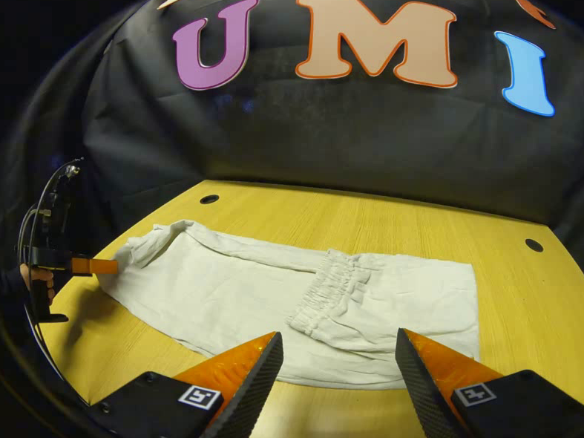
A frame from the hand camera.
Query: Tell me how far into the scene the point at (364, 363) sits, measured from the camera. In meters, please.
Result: 0.202 m
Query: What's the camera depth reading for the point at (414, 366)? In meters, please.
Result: 0.086 m
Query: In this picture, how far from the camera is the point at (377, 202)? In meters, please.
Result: 0.597 m
